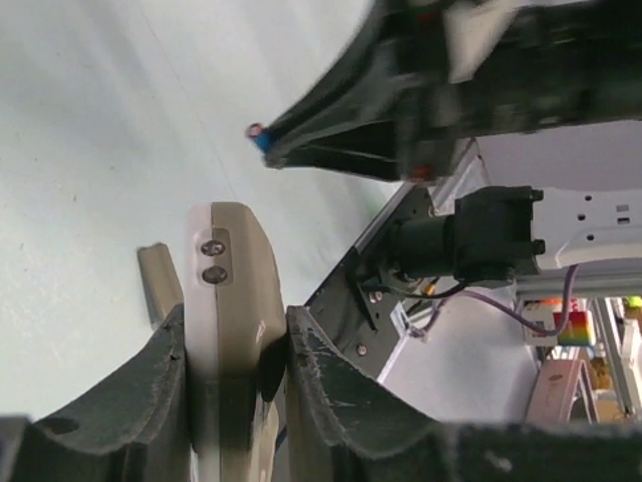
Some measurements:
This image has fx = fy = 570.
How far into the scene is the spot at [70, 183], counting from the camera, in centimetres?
32.4 centimetres.

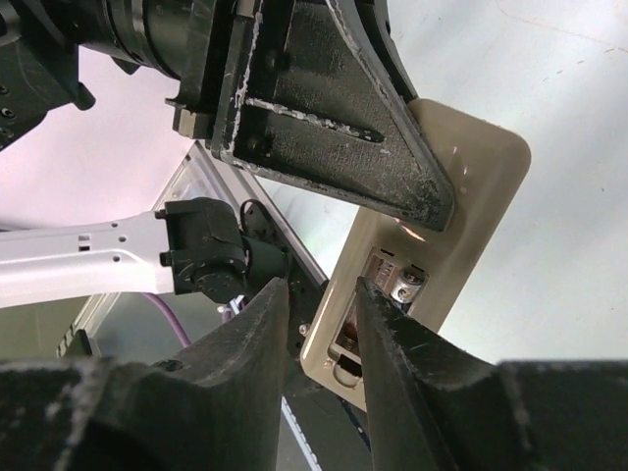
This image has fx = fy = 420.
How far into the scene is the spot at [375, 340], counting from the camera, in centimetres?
8.8 centimetres.

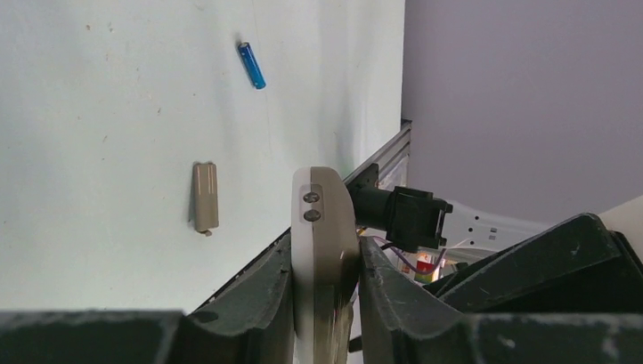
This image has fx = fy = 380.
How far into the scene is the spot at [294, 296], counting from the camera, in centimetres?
10.9 centimetres.

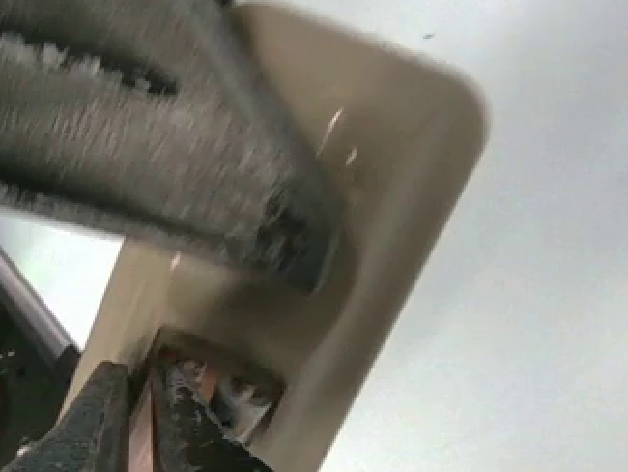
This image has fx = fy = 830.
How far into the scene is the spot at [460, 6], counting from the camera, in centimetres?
33.6 centimetres.

